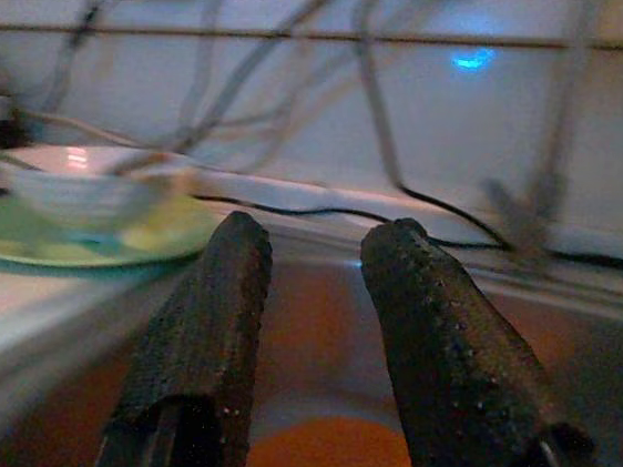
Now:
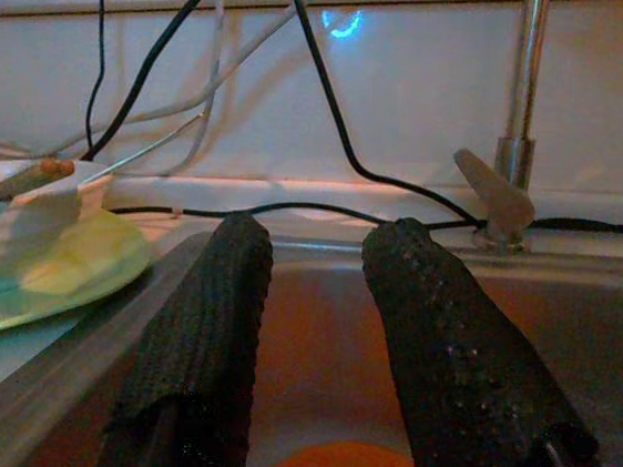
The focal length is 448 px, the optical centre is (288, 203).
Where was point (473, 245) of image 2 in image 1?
[497, 266]
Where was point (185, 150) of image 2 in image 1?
[259, 153]
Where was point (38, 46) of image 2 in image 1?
[155, 57]
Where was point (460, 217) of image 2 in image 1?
[495, 242]
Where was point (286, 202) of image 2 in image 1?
[339, 208]
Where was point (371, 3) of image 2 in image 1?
[427, 41]
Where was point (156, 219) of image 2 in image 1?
[228, 208]
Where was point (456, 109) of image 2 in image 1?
[497, 141]
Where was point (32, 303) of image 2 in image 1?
[125, 252]
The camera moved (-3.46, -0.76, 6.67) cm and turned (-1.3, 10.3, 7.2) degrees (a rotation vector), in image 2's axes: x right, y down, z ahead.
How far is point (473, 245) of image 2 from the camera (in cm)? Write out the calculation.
Same point in image 1: (497, 266)
Lens distortion: small
Without the rotation = (497, 266) rotated by (1.3, -10.3, -7.2) degrees = (411, 232)
Disparity in x = 411 - 473 = -62 px
Pixels from centre = 411 - 288 = 123 px
Depth = (focal length * move right - pixels from centre * move ahead) / disparity = (448 * (-3.46) - 123 * 6.67) / (-62) = (-1550.08 - 820.41) / (-62) = -2370.49 / (-62) = 38.2 cm
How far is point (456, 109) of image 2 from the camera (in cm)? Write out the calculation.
Same point in image 1: (497, 141)
Lens distortion: small
Without the rotation = (497, 141) rotated by (1.3, -10.3, -7.2) degrees = (397, 115)
Disparity in x = 397 - 456 = -59 px
Pixels from centre = 397 - 288 = 109 px
Depth = (focal length * move right - pixels from centre * move ahead) / disparity = (448 * (-3.46) - 109 * 6.67) / (-59) = (-1550.08 - 727.03) / (-59) = -2277.11 / (-59) = 38.6 cm
